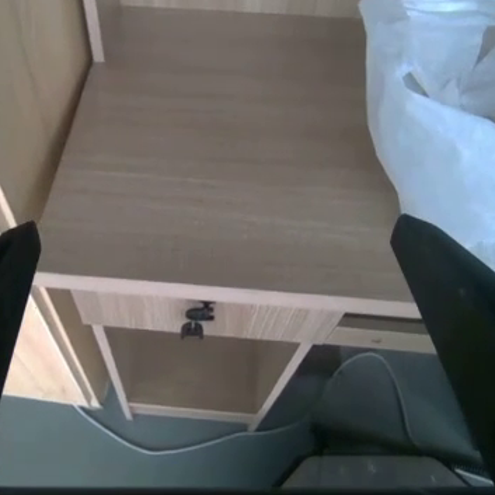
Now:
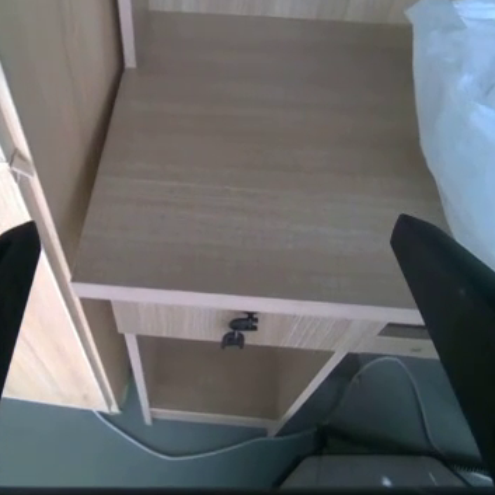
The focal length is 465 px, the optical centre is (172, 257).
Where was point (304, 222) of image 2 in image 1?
[261, 213]
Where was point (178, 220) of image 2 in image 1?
[136, 211]
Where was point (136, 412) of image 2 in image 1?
[116, 407]
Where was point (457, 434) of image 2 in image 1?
[437, 428]
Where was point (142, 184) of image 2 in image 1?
[103, 176]
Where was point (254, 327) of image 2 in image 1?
[211, 317]
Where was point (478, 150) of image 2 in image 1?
[417, 139]
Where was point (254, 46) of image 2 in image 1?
[223, 41]
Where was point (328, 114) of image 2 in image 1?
[292, 107]
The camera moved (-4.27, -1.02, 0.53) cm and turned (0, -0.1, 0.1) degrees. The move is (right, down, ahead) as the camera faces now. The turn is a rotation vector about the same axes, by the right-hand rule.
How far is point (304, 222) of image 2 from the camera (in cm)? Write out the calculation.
Match in image 1: (261, 213)
Lens distortion: small
Without the rotation = (261, 213) rotated by (0, 0.1, -0.1) degrees = (262, 213)
Shift in x = 262 − 304 = -42 px
Pixels from centre = 262 − 172 = 90 px
Depth = (focal length × move right − pixels from centre × move ahead) ÷ shift = (465 × (-4.27) − 90 × 0.53) ÷ (-42) = (-1985.55 − 47.7) ÷ (-42) = -2033.25 ÷ (-42) = 48.4 cm
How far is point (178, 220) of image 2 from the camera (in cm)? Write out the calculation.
Match in image 1: (136, 211)
Lens distortion: small
Without the rotation = (136, 211) rotated by (0, 0.1, -0.1) degrees = (137, 211)
Shift in x = 137 − 178 = -41 px
Pixels from centre = 137 − 172 = -35 px
Depth = (focal length × move right − pixels from centre × move ahead) ÷ shift = (465 × (-4.27) − (-35) × 0.53) ÷ (-41) = (-1985.55 − (-18.55)) ÷ (-41) = -1967 ÷ (-41) = 48.0 cm
